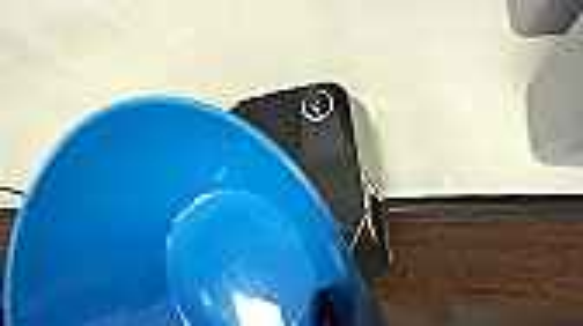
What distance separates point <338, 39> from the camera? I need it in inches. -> 39.9 in, roughly.
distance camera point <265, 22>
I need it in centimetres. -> Around 111.3 cm.
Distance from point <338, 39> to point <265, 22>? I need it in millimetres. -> Straight line: 282 mm.
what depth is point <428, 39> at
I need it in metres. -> Its depth is about 0.943 m.
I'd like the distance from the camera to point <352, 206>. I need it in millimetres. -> 591 mm from the camera.
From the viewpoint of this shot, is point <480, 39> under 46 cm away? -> No
